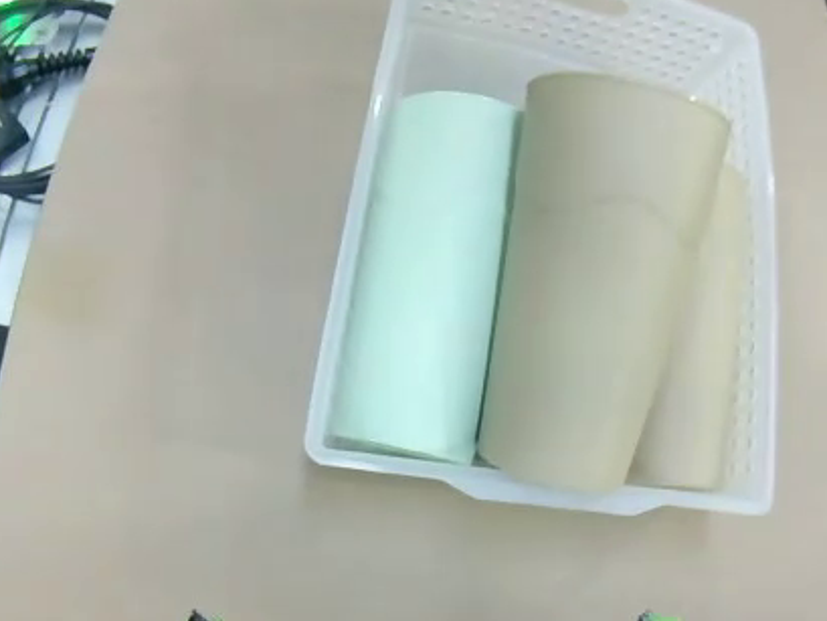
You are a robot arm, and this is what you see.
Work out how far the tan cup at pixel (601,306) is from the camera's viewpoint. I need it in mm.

It's about 266 mm away.

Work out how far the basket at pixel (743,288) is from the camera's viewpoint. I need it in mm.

It's about 344 mm away.

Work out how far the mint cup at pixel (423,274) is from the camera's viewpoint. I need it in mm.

It's about 300 mm away.

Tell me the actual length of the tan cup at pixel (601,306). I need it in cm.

Looks like 15.6 cm.

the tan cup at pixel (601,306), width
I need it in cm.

It's about 7.4 cm across.

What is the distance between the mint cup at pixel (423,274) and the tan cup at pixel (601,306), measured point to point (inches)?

Roughly 3.0 in in a straight line.

